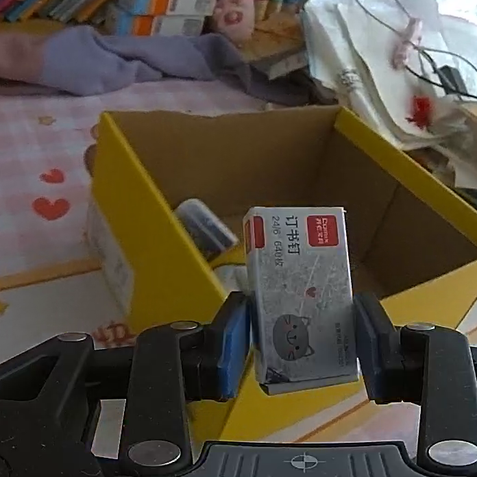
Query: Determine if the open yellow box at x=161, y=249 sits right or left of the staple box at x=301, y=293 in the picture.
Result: left
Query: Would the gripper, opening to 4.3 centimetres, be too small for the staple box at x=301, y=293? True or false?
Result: false
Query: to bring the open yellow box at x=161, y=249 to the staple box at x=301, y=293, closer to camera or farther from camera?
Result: closer
